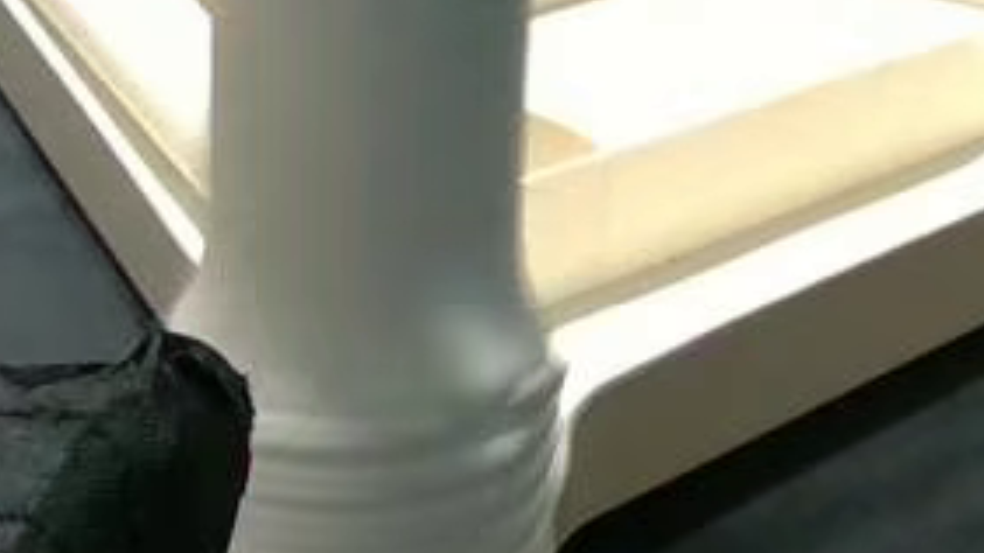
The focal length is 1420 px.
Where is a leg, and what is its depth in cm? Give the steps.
Location: (362, 292)
Endpoints: (215, 158), (516, 146)
Size in pixels = sqrt((516 - 215)^2 + (158 - 146)^2) = 301 px
Physical size ≈ 3.0 cm
Distance from the camera = focal length * physical size / size in pixels = 1420 * 3.0 / 301 = 14.2 cm
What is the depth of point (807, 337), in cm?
21.4
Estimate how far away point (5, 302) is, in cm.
24.3
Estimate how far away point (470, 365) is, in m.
0.152
